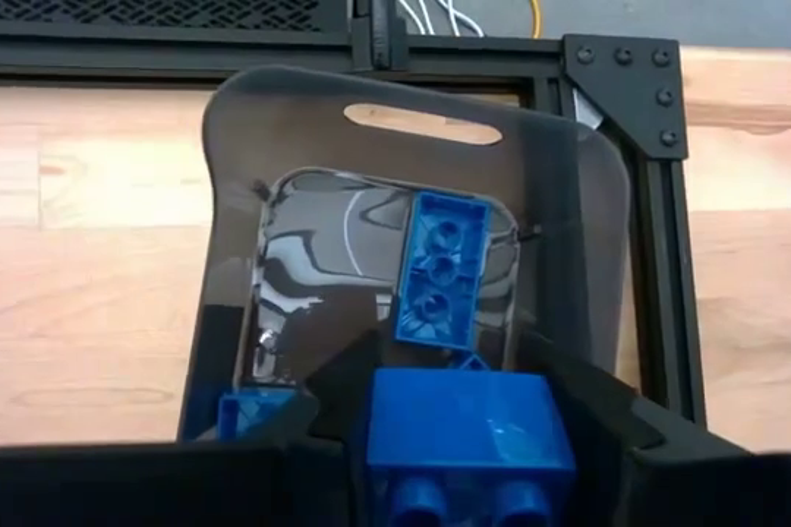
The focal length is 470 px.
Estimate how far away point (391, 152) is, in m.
0.20
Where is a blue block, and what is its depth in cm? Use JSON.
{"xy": [448, 221], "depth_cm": 20.1}
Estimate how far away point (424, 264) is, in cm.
19.9
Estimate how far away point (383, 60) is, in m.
0.20
